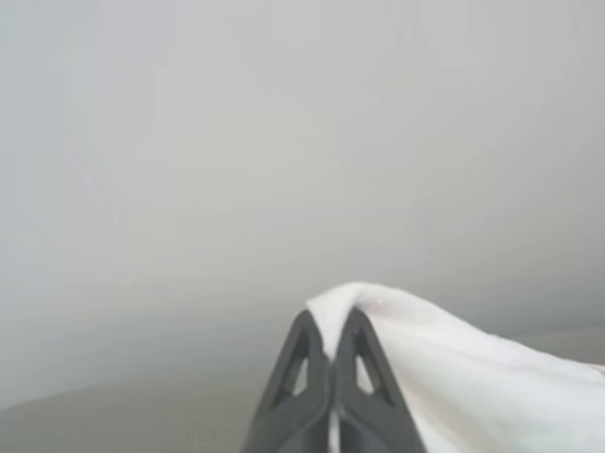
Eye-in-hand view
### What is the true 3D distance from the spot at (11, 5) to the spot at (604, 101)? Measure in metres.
0.538 metres.

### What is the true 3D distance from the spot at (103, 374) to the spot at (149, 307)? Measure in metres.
0.157 metres.

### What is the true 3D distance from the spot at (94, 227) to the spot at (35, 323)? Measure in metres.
0.184 metres.

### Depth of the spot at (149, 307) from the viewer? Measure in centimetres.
66.6 centimetres.

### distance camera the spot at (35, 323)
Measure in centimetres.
66.5 centimetres.

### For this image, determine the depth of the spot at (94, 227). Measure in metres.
0.576 metres.

